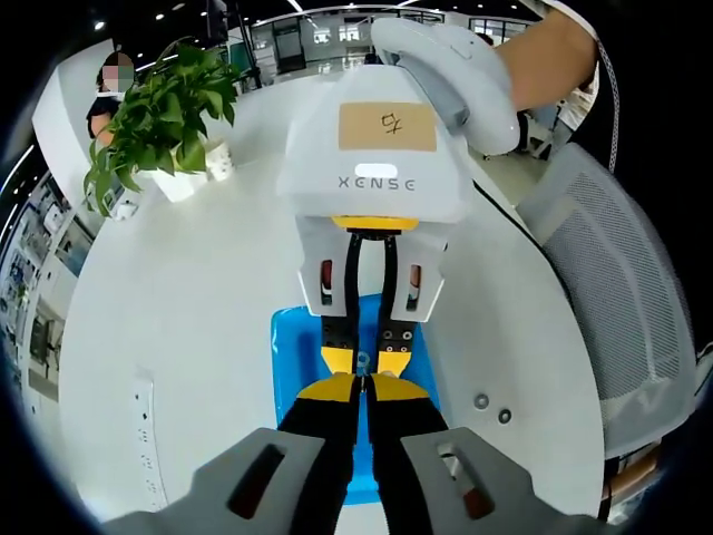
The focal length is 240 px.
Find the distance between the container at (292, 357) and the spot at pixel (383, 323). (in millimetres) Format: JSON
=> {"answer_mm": 109}
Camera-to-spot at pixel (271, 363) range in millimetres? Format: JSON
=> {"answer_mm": 214}
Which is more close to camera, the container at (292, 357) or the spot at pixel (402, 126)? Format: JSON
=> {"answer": "spot at pixel (402, 126)"}
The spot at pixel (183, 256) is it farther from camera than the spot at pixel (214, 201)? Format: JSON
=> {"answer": false}
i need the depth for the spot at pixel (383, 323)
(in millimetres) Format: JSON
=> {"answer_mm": 137}
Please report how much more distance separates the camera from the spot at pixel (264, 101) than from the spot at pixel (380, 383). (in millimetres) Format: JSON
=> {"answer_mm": 679}
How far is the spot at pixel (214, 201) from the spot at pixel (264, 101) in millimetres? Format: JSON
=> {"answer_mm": 740}
